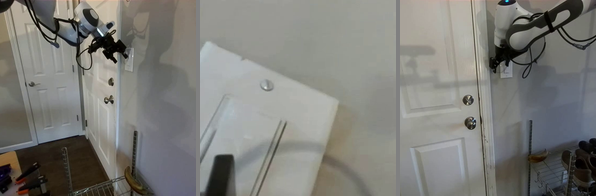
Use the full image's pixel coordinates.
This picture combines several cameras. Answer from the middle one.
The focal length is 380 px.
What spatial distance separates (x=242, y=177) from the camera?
167mm

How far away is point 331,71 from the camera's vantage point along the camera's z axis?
23.1 centimetres

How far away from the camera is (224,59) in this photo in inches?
8.01

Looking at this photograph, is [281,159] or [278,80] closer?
[281,159]

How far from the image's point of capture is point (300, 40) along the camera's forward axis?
9.30 inches

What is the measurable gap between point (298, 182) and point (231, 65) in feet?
0.23

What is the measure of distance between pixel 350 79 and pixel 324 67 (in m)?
0.02

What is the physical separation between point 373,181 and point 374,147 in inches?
0.79

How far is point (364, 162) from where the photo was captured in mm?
203

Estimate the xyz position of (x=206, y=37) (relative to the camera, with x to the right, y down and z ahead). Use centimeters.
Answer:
(-5.1, -3.4, 21.5)

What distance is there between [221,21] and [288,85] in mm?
57

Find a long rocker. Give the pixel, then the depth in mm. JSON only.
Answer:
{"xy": [242, 134], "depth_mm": 180}

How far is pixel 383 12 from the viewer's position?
0.28 meters

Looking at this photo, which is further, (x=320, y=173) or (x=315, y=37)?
(x=315, y=37)

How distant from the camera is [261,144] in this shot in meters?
0.18

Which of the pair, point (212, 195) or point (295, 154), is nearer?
point (212, 195)

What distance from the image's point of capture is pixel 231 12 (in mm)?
231

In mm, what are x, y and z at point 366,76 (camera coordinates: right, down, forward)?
(41, -13, 238)
